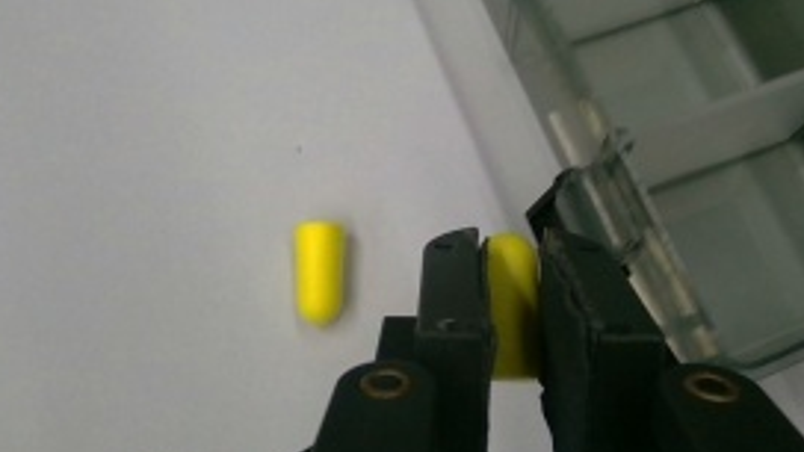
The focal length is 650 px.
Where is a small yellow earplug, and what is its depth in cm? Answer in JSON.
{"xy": [317, 234], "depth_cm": 15.6}
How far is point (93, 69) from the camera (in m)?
0.18
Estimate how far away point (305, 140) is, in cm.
17.7
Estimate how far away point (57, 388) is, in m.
0.16
